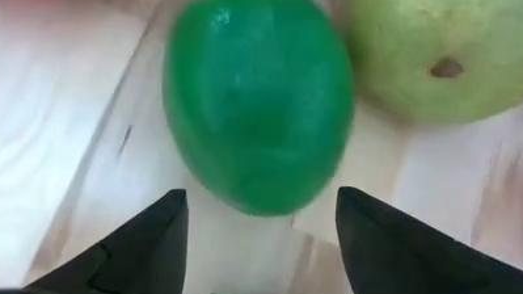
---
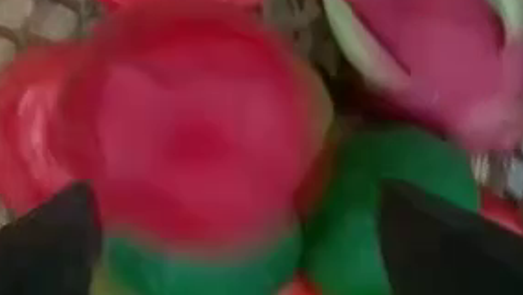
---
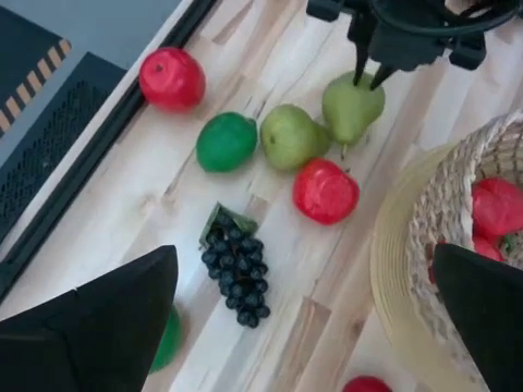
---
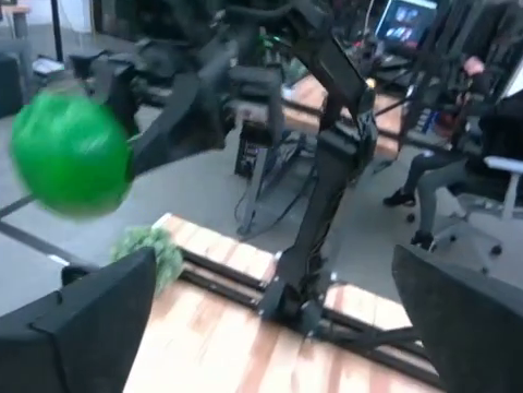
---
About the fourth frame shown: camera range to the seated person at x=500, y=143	163.6 cm
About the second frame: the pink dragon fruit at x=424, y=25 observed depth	25.1 cm
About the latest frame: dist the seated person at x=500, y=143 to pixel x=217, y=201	172.9 cm
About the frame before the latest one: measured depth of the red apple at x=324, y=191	40.5 cm
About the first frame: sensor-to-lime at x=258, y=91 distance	13.1 cm
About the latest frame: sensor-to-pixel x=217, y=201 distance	261.0 cm
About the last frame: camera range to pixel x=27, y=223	203.9 cm
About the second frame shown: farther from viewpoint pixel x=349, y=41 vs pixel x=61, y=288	Pixel x=349, y=41
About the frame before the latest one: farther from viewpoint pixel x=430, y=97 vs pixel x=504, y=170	Pixel x=430, y=97
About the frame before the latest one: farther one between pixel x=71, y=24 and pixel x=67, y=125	Pixel x=71, y=24
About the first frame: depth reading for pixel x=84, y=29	17.6 cm
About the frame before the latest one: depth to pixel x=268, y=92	51.0 cm
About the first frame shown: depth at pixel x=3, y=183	16.2 cm
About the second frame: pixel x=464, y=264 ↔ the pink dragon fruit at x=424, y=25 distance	18.5 cm
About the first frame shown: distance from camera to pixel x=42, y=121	16.8 cm
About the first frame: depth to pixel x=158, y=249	7.4 cm
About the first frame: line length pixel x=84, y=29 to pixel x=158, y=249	13.6 cm
